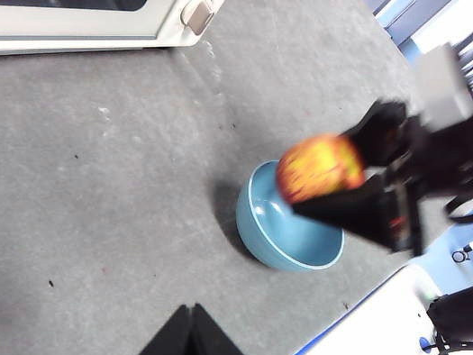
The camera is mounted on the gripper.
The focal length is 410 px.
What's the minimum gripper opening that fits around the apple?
~1.9 inches

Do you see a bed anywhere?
No

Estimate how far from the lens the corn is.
No corn in view

